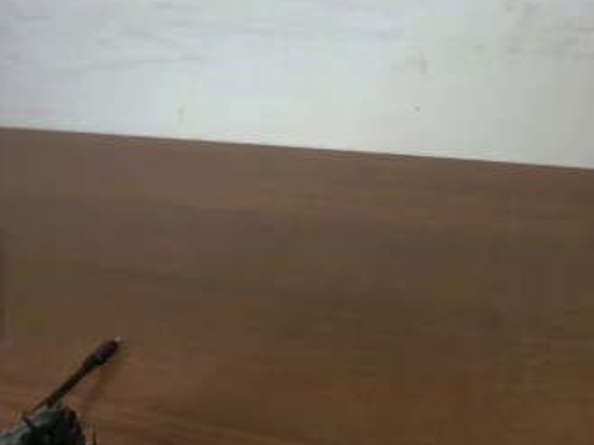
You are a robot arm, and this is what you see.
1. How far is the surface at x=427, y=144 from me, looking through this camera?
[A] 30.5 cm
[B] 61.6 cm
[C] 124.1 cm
B
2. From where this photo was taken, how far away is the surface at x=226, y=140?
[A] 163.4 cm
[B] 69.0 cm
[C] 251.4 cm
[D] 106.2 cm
B
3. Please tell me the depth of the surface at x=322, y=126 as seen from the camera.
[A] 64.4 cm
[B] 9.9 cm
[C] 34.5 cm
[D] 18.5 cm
A
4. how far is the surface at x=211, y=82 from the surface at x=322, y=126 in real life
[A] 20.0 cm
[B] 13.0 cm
B
